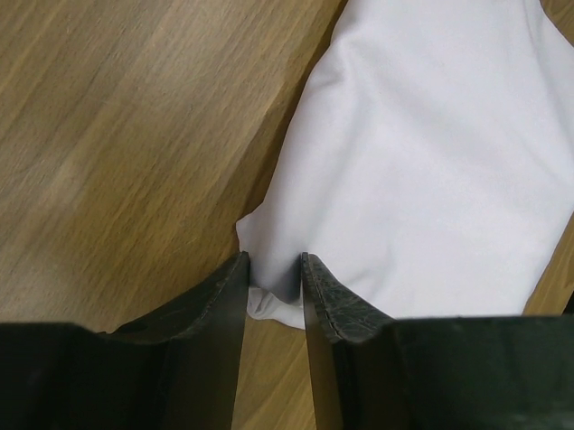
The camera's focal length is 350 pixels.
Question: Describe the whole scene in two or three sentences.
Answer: A piece of white cloth lies on a brown wood-look surface, stretching from the lower middle to the upper right. Two dark gripper fingers come in from the bottom of the view and meet at a bunched-up corner of the cloth.

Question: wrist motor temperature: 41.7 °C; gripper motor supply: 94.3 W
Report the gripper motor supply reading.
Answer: The gripper motor supply reading is 94.3 W.

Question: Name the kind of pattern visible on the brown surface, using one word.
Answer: Woodgrain

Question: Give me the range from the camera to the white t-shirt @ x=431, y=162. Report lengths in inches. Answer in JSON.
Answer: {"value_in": 7.4}

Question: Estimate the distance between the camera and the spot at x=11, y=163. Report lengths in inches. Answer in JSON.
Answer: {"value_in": 5.2}

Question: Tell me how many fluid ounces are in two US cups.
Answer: Two US cups hold 16 US fluid ounces.

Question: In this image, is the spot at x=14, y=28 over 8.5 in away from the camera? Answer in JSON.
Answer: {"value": false}

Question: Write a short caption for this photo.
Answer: A dark two-fingered gripper reaches the edge of a piece of white fabric on a brown surface.

